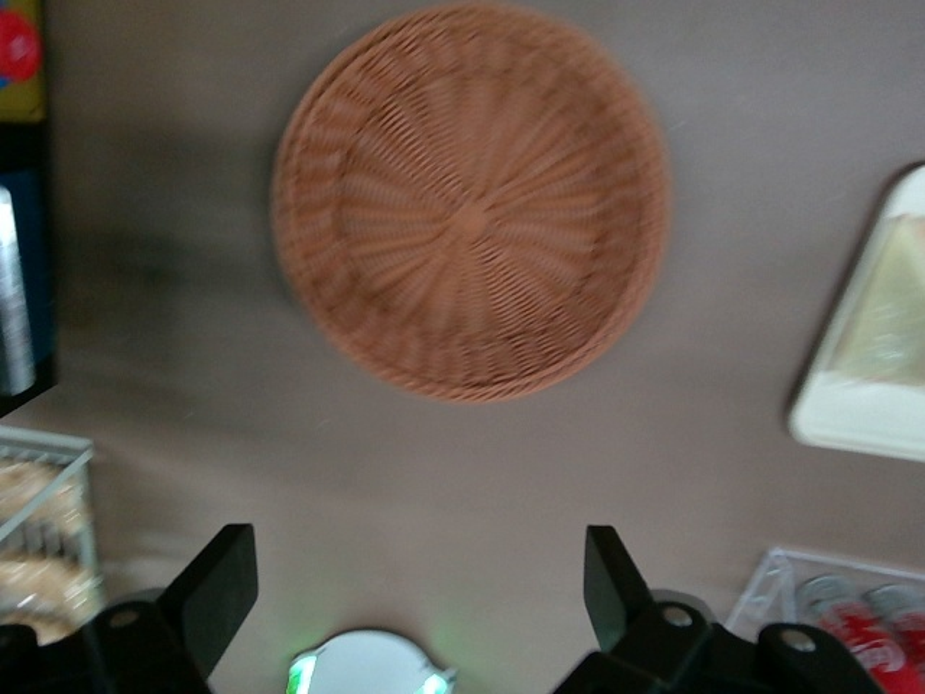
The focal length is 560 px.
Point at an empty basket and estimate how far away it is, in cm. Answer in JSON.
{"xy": [470, 203], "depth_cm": 45.4}
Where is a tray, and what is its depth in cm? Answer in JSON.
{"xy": [875, 363], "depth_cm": 50.9}
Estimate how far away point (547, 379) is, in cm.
46.9
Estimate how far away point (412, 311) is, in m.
0.494
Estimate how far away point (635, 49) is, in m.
0.419
